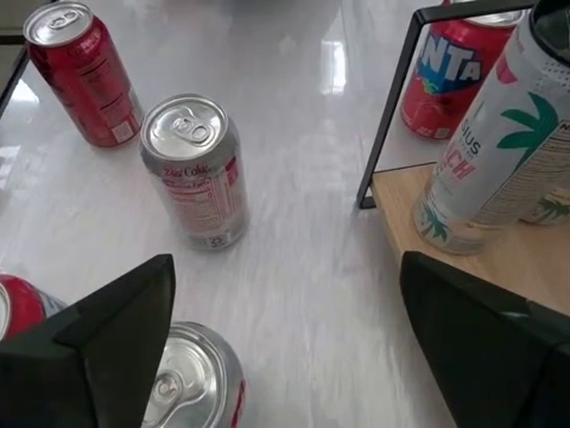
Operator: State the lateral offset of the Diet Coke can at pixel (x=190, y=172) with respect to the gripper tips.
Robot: left: 4.7 cm
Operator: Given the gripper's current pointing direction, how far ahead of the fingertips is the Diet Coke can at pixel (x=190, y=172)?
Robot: 12.9 cm
